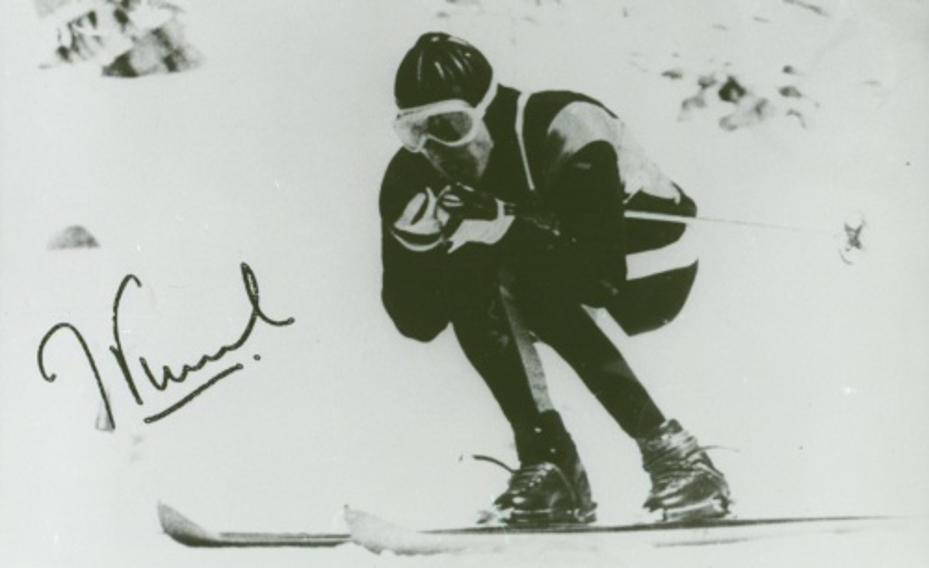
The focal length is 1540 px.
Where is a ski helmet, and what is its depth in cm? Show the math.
Position in the image: (441, 71)
Edge pixels: (396, 78), (489, 65)
Span in the image = √((489 − 396)² + (78 − 65)²) = 94 px
Actual span ≈ 21.9 cm
Distance = focal length × actual span / span in the image = 1540 × 21.9 / 94 = 358.8 cm
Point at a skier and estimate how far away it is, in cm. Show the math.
Position in the image: (537, 268)
Edge pixels: (433, 34), (667, 516)
Span in the image = √((667 − 433)² + (516 − 34)²) = 536 px
Actual span ≈ 125.9 cm
Distance = focal length × actual span / span in the image = 1540 × 125.9 / 536 = 361.7 cm
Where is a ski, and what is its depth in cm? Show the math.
Position in the image: (515, 537)
Edge pixels: (170, 531), (883, 520)
Span in the image = √((883 − 170)² + (531 − 520)²) = 713 px
Actual span ≈ 162.4 cm
Distance = focal length × actual span / span in the image = 1540 × 162.4 / 713 = 350.8 cm
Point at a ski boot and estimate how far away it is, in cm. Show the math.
Position in the image: (547, 479)
Edge pixels: (545, 524), (549, 413)
Span in the image = √((549 − 545)² + (524 − 413)²) = 111 px
Actual span ≈ 25.6 cm
Distance = focal length × actual span / span in the image = 1540 × 25.6 / 111 = 355.2 cm
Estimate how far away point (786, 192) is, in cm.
366.9
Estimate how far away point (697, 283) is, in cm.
363.9
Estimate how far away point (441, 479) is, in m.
3.522
